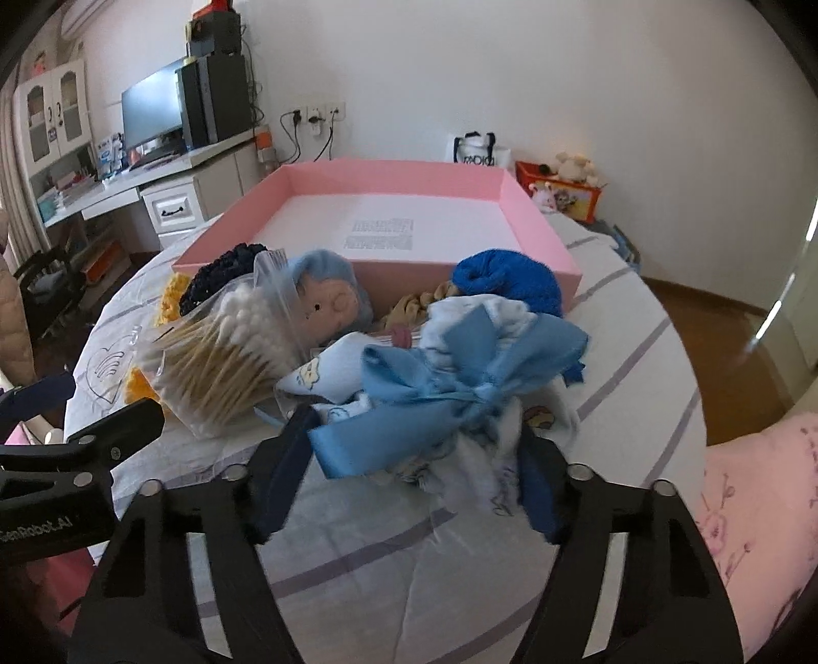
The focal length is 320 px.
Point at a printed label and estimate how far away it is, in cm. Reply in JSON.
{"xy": [381, 233], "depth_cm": 32.1}
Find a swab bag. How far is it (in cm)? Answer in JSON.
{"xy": [225, 358], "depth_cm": 13.2}
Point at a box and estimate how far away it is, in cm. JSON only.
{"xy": [542, 225], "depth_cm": 25.3}
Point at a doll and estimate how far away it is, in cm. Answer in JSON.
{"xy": [327, 302], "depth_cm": 17.0}
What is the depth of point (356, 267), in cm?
19.5
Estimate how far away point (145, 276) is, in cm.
27.6
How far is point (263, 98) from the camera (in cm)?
111.0
